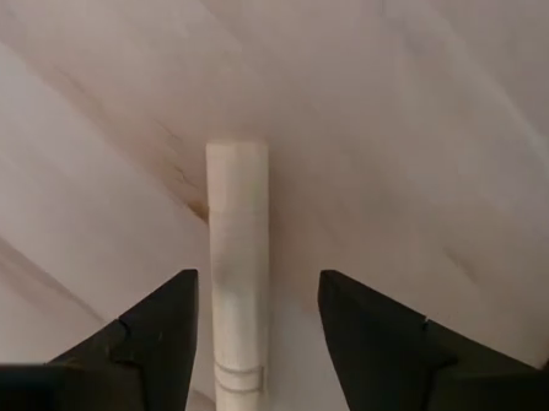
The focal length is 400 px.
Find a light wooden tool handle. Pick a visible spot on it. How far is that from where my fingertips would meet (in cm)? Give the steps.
Where the fingertips would meet: at (262, 291), depth: about 11.0 cm
Light wooden tool handle: at (237, 161), depth: about 10.9 cm
Forward = object depth - fingertip depth = 10.9 - 11.0 = -0.1 cm
Right of the fingertips: about -0.7 cm
Down from the fingertips: about -3.6 cm
Straight-line distance = sqrt(forward^2 + right^2 + down^2) = sqrt((-0.1)^2 + (-0.7)^2 + (-3.6)^2) = 3.7 cm
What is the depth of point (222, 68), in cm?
11.9
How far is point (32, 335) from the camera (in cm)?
13.3
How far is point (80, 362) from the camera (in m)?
0.06
